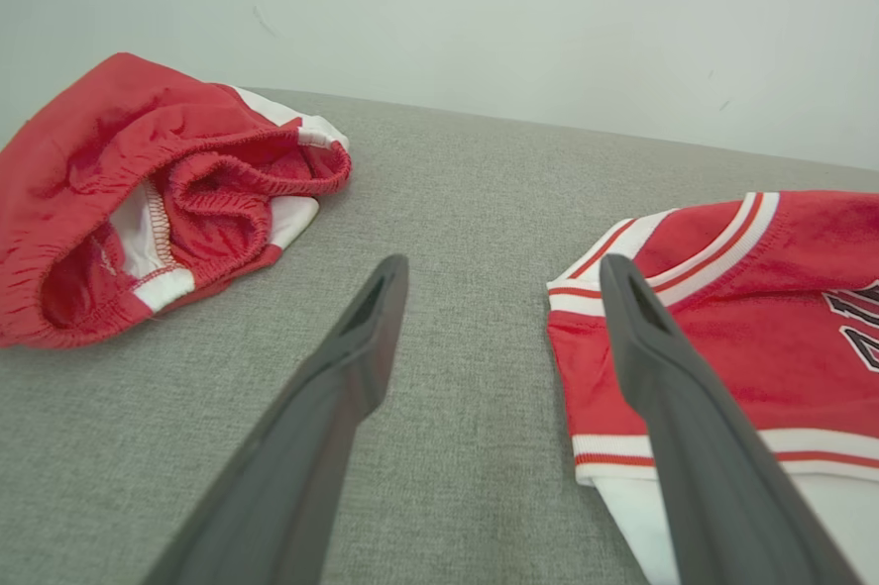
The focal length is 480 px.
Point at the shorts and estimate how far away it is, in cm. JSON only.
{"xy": [111, 195], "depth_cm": 18.1}
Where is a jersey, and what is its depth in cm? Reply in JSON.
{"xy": [805, 324], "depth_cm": 21.2}
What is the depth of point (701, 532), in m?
0.062
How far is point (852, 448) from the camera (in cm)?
16.0
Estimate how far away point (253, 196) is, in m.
0.216
